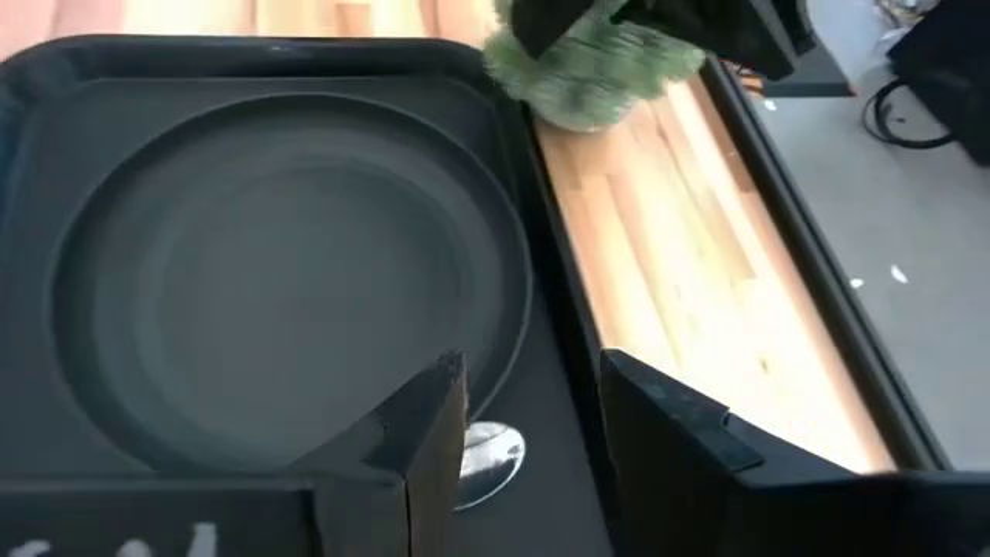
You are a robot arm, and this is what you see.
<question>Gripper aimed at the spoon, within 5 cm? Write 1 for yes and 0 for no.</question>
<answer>0</answer>
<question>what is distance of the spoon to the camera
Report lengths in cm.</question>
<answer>Maybe 26.2 cm.</answer>
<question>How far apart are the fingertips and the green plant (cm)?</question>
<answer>Something like 22.4 cm.</answer>
